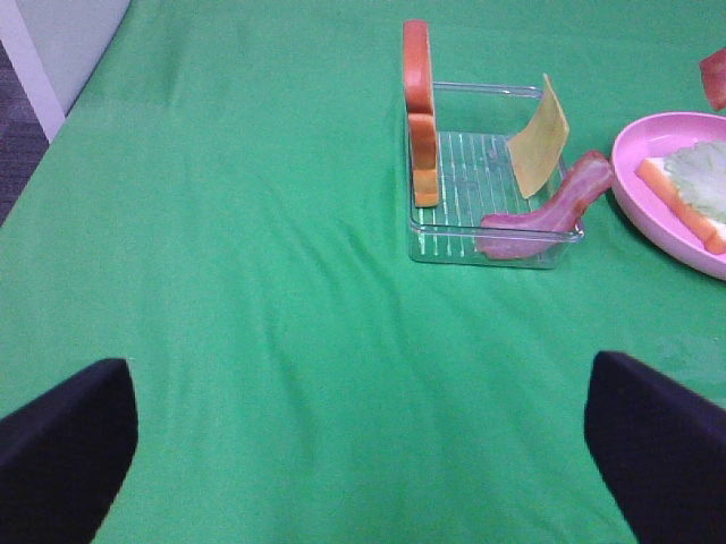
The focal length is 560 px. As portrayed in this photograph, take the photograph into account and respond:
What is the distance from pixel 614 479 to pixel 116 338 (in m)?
0.369

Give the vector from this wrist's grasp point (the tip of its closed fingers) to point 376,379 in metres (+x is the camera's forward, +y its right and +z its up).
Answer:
(0.273, 0.011, -0.061)

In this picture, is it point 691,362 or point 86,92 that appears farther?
point 86,92

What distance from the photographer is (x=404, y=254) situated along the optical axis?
46.8 centimetres

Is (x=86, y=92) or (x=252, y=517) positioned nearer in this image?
(x=252, y=517)

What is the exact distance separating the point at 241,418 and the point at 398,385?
109mm

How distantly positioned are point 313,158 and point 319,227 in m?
0.090

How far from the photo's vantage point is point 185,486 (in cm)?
34.1

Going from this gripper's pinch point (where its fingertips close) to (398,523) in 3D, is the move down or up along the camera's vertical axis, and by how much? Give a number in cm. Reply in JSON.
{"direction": "down", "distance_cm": 13.2}

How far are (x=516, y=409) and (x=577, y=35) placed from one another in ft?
1.730

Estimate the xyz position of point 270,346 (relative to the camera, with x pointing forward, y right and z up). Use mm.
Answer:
(405, -65, -72)

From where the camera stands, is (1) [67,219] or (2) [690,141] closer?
(1) [67,219]

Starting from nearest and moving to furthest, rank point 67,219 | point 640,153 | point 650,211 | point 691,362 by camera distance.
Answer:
point 691,362 < point 67,219 < point 650,211 < point 640,153

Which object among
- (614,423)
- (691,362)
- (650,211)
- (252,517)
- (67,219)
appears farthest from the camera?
(650,211)

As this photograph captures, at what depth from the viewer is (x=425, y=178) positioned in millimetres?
475

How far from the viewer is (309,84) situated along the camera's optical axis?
619mm

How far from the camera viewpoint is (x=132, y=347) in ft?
1.311

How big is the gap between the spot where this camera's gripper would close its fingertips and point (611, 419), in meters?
0.050

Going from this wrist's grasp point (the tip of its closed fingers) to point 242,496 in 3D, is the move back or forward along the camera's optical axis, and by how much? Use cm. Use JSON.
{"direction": "forward", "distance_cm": 21.8}

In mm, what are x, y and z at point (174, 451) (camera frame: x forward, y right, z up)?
(354, -117, -129)

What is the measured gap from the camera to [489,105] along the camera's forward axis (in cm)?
56.5

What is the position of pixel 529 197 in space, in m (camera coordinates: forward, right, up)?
(0.515, 0.154, 0.045)

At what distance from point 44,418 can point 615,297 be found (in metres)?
0.442

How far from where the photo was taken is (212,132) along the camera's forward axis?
0.558 metres

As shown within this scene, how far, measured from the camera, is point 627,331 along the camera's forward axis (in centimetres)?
43.0

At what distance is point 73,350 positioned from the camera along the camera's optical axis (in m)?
0.396

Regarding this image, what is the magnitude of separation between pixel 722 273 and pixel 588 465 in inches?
7.95
